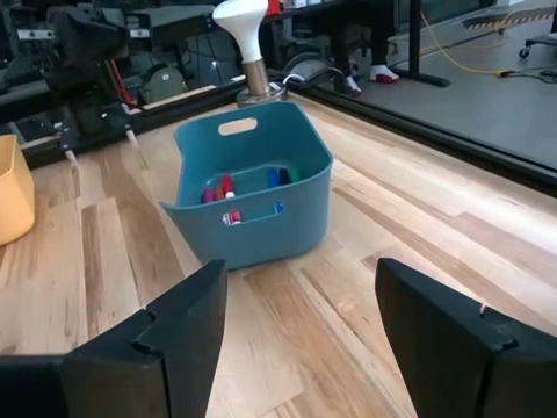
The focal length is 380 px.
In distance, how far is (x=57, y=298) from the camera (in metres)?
0.342

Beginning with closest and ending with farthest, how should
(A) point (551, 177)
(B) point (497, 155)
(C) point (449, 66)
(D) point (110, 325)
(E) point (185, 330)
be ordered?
(E) point (185, 330) → (D) point (110, 325) → (A) point (551, 177) → (B) point (497, 155) → (C) point (449, 66)

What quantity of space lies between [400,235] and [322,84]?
0.423 meters

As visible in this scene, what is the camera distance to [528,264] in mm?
284

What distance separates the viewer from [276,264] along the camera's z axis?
1.084ft

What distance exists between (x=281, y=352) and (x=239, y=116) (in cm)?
28.9

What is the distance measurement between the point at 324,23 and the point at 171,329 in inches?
136.58

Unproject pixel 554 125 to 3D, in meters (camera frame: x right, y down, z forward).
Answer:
(1.603, -0.483, 2.202)

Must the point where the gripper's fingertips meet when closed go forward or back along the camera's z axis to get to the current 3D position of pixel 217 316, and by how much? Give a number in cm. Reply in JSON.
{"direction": "back", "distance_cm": 1.8}

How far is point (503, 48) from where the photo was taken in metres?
3.480

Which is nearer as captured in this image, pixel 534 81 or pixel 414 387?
pixel 414 387

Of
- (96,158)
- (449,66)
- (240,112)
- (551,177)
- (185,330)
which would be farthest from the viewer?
(449,66)

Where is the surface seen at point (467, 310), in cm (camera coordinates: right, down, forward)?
(3.6, 2.0, 7.3)

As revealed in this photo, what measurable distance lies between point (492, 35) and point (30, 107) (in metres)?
4.327

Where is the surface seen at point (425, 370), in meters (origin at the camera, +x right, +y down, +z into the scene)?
(0.031, 0.034, 0.080)

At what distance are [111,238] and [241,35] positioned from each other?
40.4cm

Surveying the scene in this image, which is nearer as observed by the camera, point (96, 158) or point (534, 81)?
point (96, 158)

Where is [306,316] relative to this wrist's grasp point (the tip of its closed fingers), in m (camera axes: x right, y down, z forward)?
(0.013, 0.061, 0.169)

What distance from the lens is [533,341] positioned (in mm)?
61

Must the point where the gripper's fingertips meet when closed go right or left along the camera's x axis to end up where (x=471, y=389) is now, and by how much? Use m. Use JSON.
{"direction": "right", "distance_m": 0.025}

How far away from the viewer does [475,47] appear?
11.923 ft

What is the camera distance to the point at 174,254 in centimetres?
36.6

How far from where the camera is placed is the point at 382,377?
0.230 m

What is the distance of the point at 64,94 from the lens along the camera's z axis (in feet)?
2.017

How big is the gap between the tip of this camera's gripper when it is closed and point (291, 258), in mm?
226

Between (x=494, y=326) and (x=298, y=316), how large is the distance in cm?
22.2

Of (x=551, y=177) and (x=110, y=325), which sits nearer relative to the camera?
(x=110, y=325)
